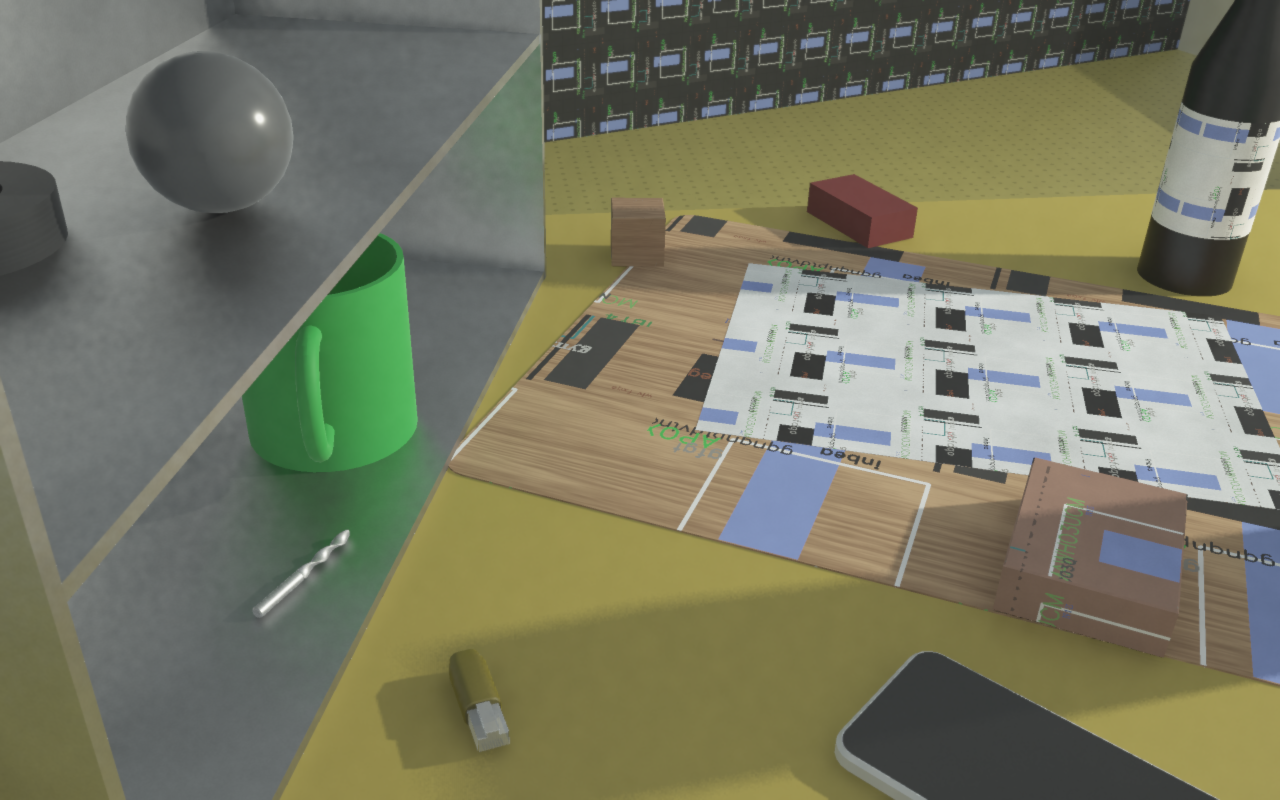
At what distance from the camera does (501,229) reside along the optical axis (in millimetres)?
752

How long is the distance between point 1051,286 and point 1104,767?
42.0 cm

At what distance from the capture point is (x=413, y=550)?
528 millimetres

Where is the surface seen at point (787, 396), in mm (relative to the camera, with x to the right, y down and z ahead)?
(80, -2, 647)

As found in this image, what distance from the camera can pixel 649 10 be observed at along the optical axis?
317.3cm

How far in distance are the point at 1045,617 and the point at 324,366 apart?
13.06 inches

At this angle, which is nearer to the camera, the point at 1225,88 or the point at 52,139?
the point at 52,139

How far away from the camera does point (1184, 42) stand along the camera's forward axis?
13.697ft

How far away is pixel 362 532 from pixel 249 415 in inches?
3.59

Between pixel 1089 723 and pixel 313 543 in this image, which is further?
pixel 313 543

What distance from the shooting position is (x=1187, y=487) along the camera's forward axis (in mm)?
583

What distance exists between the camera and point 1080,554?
1.629 feet

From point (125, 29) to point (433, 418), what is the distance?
0.247 metres

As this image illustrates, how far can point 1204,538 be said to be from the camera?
54.9 cm

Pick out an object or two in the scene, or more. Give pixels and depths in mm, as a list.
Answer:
- plug [478,699]: 436 mm

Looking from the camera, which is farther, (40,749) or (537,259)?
(537,259)

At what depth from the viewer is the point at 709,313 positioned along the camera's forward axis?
2.391 ft

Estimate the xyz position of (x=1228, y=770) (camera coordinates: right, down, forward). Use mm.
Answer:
(214, 135, 433)
